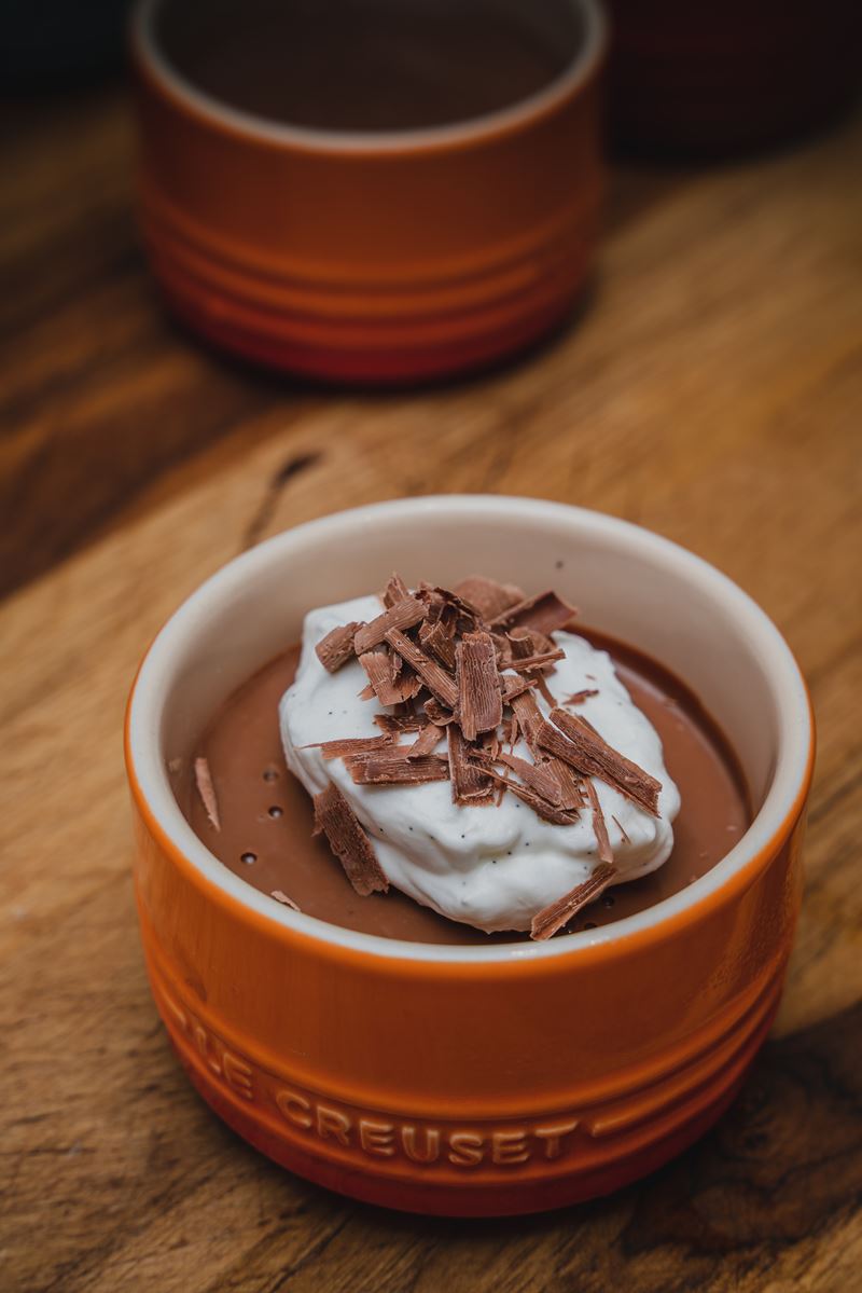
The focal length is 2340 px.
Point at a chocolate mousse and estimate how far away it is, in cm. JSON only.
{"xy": [464, 771], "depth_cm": 31.3}
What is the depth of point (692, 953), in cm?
30.1
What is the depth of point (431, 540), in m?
0.361
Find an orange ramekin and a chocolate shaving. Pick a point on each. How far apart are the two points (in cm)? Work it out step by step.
Orange ramekin: pixel (492, 1013), depth ≈ 29.5 cm
Chocolate shaving: pixel (597, 758), depth ≈ 31.9 cm
Offset across the image ≈ 3.4 cm
Depth offset = 31.9 - 29.5 = 2.4 cm
Straight-line distance = √(offset across the image² + depth offset²) = √(3.4² + 2.4²) = 4.2 cm
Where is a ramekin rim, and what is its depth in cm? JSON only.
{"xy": [475, 954], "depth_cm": 29.2}
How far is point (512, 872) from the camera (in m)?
0.311
